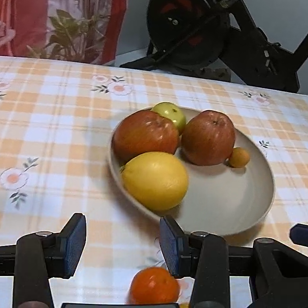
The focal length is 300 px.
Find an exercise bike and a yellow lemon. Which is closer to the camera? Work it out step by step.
Exercise bike: at (227, 15), depth ≈ 119.7 cm
Yellow lemon: at (154, 181), depth ≈ 26.1 cm
Comparison: 26.1 < 119.7
Answer: yellow lemon
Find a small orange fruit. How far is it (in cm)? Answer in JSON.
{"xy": [240, 157], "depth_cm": 34.2}
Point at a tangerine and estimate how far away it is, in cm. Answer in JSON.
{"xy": [154, 285], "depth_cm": 20.5}
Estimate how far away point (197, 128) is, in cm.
32.6
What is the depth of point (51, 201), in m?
0.29
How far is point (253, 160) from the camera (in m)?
0.35
